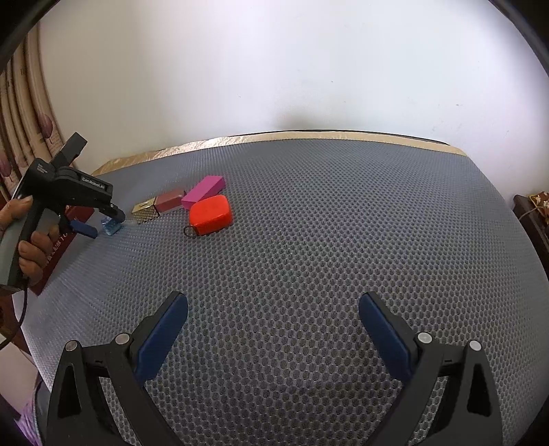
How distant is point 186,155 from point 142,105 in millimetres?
273

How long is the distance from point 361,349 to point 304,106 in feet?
1.520

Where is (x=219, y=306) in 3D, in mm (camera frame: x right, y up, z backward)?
(-45, -61, -165)

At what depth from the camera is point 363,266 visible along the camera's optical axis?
0.171 meters

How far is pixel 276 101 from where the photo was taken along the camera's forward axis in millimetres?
411

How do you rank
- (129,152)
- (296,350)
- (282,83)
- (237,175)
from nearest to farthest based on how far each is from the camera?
(296,350) < (237,175) < (282,83) < (129,152)

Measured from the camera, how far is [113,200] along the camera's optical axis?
14.25 inches

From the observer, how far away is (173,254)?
21.5cm

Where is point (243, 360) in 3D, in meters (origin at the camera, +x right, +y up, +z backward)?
(-0.021, -0.091, -0.131)

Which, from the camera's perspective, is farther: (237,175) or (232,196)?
(237,175)

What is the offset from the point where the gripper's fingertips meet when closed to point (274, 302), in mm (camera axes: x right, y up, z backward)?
(0, -19, -34)

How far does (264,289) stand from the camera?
172mm

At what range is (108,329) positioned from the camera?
15.3 cm

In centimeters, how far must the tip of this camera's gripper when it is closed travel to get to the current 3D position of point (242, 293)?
5.2

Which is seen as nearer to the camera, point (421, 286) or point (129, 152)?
point (421, 286)

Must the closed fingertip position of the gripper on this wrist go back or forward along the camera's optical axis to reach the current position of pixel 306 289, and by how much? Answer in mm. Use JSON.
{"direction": "forward", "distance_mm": 36}

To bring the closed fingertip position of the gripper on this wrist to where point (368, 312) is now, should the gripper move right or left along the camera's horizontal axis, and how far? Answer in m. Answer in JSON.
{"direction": "right", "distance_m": 0.050}

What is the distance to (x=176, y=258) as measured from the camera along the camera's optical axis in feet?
0.694

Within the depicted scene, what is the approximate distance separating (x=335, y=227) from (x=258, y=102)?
1.236ft

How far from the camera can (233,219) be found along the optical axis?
23.9 cm

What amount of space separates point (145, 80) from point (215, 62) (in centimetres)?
22.9

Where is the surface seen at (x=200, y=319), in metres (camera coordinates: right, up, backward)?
(-0.060, -0.072, -0.157)

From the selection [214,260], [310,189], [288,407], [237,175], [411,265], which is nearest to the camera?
[288,407]

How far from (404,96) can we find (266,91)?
0.311 meters

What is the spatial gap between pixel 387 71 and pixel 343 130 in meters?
0.183

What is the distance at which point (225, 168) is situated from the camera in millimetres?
337

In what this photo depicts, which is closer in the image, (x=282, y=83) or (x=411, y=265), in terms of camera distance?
(x=411, y=265)
